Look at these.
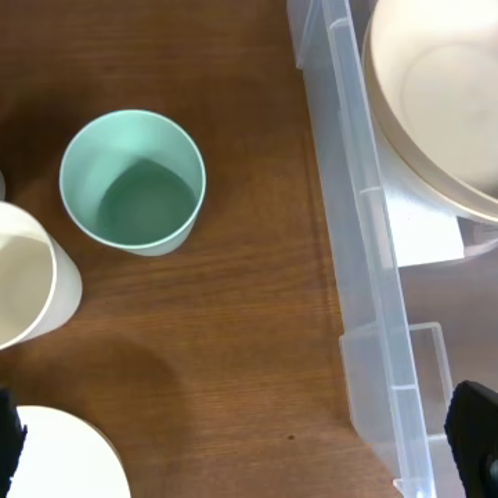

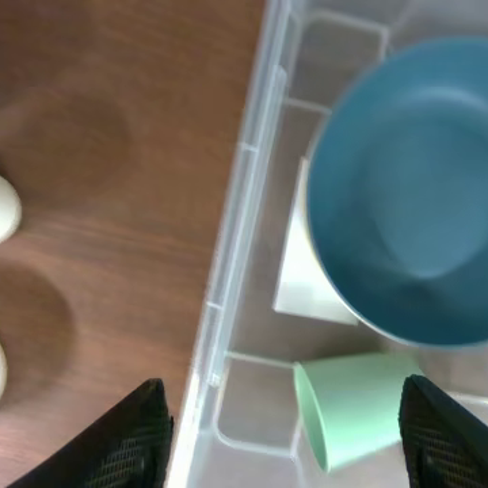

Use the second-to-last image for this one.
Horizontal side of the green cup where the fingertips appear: right
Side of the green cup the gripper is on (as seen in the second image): left
